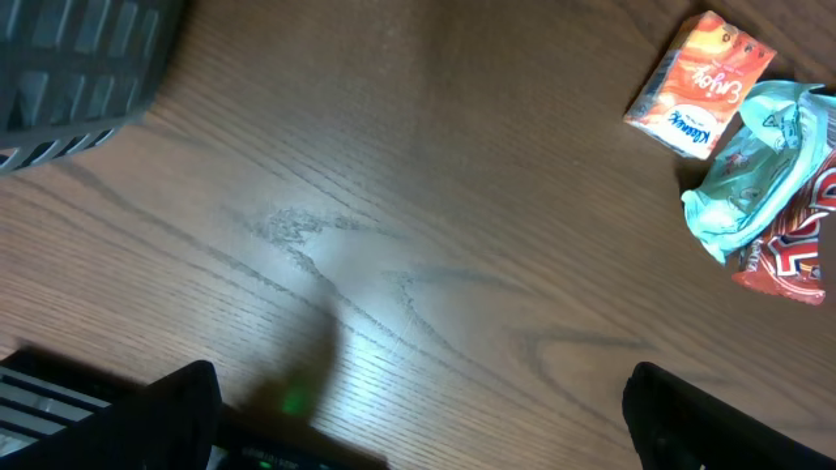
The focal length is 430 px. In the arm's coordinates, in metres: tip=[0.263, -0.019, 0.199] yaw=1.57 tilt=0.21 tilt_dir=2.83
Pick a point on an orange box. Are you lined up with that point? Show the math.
Orange box: at (715, 60)
Where the gripper would land: (400, 205)
Error right in the picture ≈ 0.188 m
Error up in the picture ≈ 0.095 m
Picture right, in the arm's axes = (cos(yaw), sin(yaw)) = (cos(1.57), sin(1.57)) = (0.001, 1.000)
Picture up, in the arm's axes = (-sin(yaw), cos(yaw)) = (-1.000, 0.001)
Move = error right × picture right + error up × picture up = 0.188 × (0.001, 1.000) + 0.095 × (-1.000, 0.001) = (-0.095, 0.188) m
Goal = tip + move = (0.263, -0.019) + (-0.095, 0.188) = (0.168, 0.169) m
Length of the move = √((-0.095)² + 0.188²) = 0.211 m
Lined up (within 0.02 m)? 0.211 ≥ 0.02, so no
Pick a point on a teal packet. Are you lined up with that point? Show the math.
Teal packet: at (776, 152)
Where the gripper would land: (400, 205)
Error right in the picture ≈ 0.238 m
Error up in the picture ≈ 0.041 m
Picture right, in the arm's axes = (cos(yaw), sin(yaw)) = (cos(1.57), sin(1.57)) = (0.001, 1.000)
Picture up, in the arm's axes = (-sin(yaw), cos(yaw)) = (-1.000, 0.001)
Move = error right × picture right + error up × picture up = 0.238 × (0.001, 1.000) + 0.041 × (-1.000, 0.001) = (-0.041, 0.238) m
Goal = tip + move = (0.263, -0.019) + (-0.041, 0.238) = (0.222, 0.219) m
Length of the move = √((-0.041)² + 0.238²) = 0.242 m
Lined up (within 0.02 m)? 0.242 ≥ 0.02, so no
